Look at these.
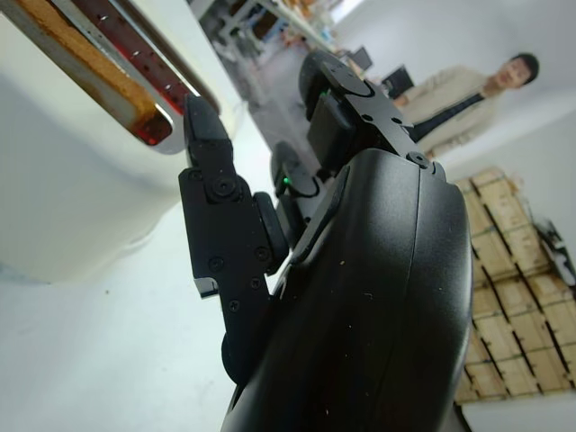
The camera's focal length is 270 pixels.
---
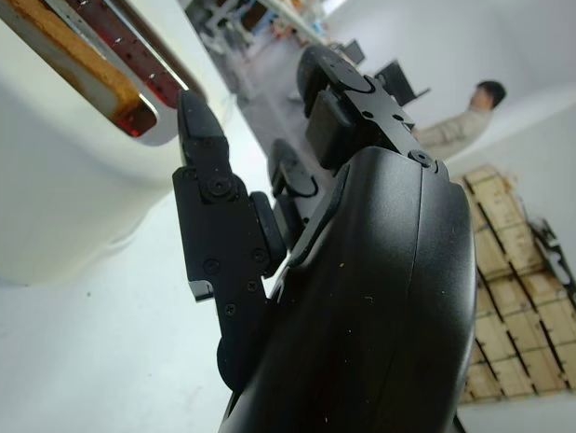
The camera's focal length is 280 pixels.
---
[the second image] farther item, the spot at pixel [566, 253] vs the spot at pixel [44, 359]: the spot at pixel [566, 253]
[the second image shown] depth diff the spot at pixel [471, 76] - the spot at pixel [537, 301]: 1.8 ft
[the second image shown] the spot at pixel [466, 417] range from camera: 9.1 ft
